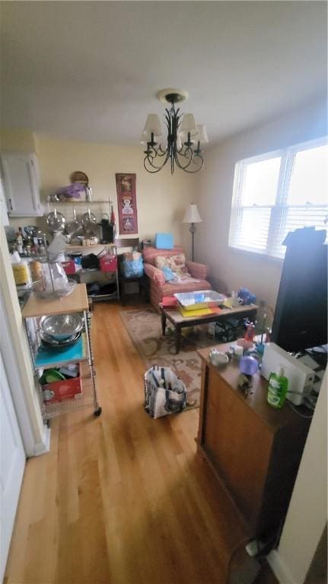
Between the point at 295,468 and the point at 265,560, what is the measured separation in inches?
16.5

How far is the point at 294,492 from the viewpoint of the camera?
0.84m

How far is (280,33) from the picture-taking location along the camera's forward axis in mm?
1393

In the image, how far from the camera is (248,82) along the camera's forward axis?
1902 millimetres

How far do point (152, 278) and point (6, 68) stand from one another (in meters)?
2.43

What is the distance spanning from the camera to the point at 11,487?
1.17 m

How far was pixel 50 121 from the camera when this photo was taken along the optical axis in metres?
2.71

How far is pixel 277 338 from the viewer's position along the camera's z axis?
3.47 ft

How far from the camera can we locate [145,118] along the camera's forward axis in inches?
103

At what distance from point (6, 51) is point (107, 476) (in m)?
2.67

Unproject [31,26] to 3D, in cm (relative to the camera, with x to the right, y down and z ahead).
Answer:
(-74, -148, 133)

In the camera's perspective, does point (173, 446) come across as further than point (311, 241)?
Yes

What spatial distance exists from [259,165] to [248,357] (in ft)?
9.31

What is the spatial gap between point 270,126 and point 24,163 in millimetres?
2992

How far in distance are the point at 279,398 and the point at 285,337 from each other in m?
0.28

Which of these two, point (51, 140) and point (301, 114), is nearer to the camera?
point (301, 114)

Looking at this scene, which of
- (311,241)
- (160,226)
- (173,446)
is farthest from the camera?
(160,226)

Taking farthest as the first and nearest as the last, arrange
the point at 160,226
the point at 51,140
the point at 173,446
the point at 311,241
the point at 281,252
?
1. the point at 160,226
2. the point at 51,140
3. the point at 281,252
4. the point at 173,446
5. the point at 311,241

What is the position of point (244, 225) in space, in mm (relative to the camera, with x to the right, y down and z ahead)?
(1135, -937, 3355)

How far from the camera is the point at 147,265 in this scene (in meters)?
3.74

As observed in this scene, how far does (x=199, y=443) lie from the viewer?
4.75 feet

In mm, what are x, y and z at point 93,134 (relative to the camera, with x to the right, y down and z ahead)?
(-926, -2088, 3154)
